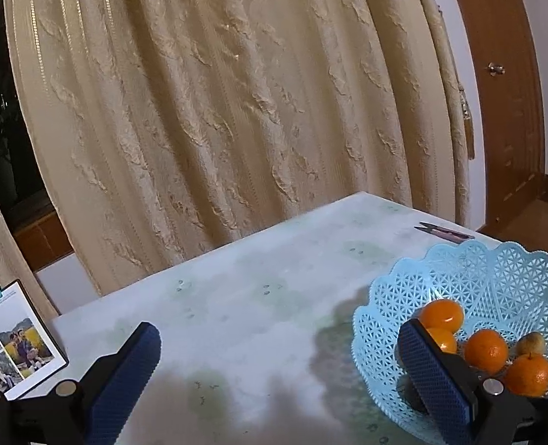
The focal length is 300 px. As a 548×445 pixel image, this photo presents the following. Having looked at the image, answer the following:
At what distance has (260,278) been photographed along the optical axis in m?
0.42

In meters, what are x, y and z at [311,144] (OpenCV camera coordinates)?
(0.100, -0.212, 0.808)

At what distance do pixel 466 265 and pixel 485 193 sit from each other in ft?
4.50

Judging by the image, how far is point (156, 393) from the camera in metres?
0.27

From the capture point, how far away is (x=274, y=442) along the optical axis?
19.2cm

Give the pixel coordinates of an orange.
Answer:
[529,374]

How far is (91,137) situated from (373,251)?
60.1 cm

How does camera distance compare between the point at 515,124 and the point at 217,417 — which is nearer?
the point at 217,417

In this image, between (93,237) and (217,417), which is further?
(93,237)

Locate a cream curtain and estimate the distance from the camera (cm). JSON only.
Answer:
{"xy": [208, 85], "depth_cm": 66.3}

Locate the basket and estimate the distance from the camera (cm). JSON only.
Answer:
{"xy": [505, 277], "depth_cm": 23.2}

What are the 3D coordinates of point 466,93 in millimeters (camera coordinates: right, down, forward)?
(838, -580, 1051)

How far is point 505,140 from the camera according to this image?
4.162ft

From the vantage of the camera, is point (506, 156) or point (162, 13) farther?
point (506, 156)

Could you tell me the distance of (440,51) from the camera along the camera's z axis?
2.410 feet

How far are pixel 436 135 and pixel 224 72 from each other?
0.64m

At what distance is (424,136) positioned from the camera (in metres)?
0.82

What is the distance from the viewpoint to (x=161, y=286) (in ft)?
1.46

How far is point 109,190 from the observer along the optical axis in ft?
2.01

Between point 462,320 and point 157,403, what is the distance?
11.96 inches
